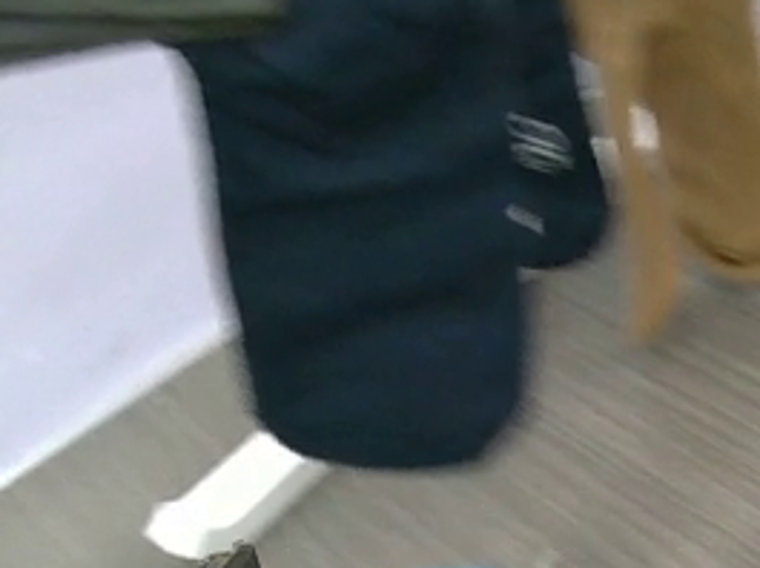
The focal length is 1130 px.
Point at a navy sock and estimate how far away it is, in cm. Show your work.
Pixel: (362, 156)
Opposite edges: (208, 133), (507, 42)
Size in pixels = √((507 − 208)² + (133 − 42)²) = 313 px
Physical size ≈ 7.0 cm
Distance = focal length × physical size / size in pixels = 1130 × 7.0 / 313 = 25.3 cm
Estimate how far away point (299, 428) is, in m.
0.29
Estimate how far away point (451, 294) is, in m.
0.28
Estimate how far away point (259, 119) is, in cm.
23.4
